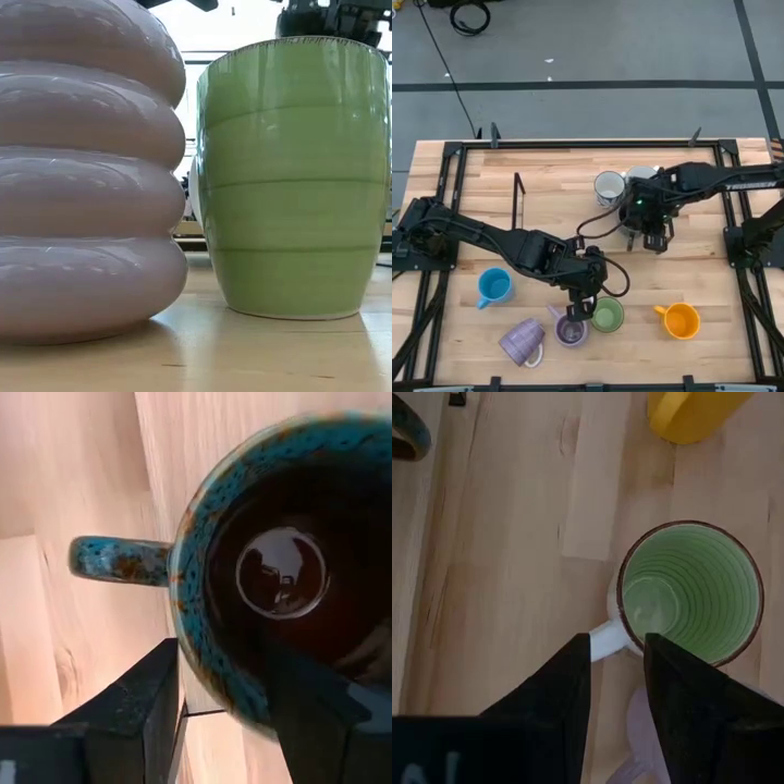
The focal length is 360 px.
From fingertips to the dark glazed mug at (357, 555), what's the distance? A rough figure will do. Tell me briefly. Something like 92 mm.
